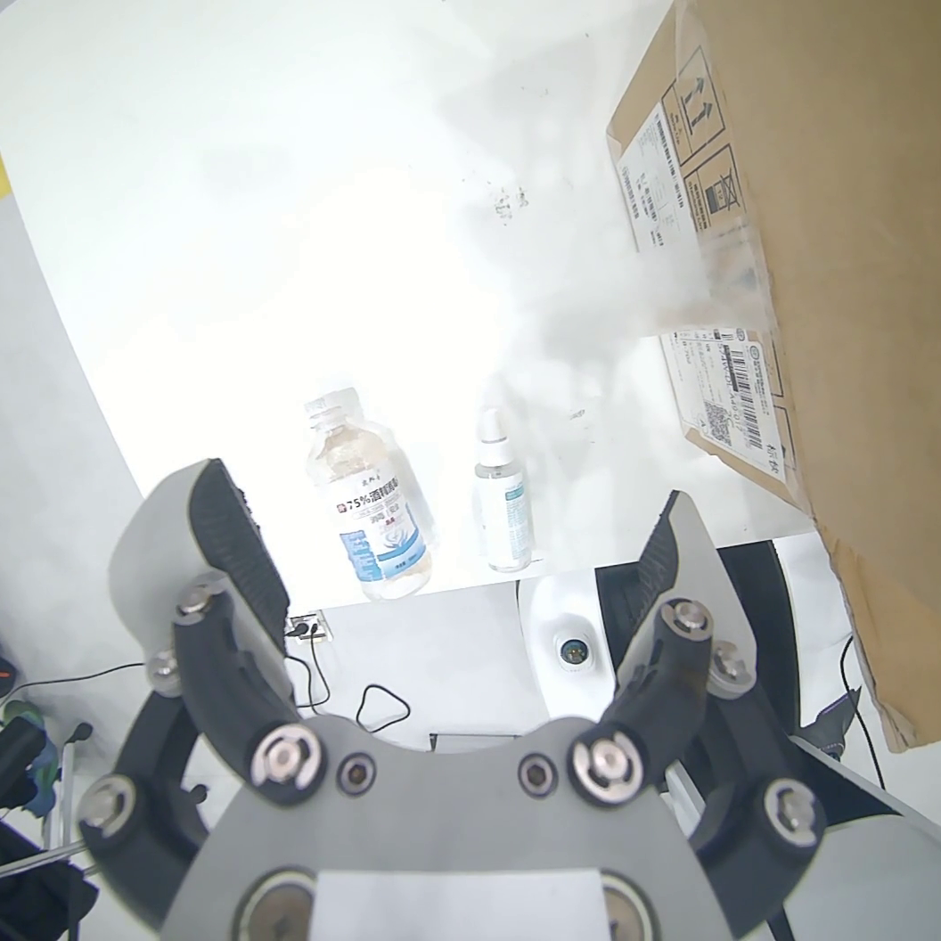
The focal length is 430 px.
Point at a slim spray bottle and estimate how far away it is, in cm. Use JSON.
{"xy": [503, 505], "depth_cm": 34.8}
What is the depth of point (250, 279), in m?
0.342
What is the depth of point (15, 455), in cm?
117.2
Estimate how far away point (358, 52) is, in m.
0.282
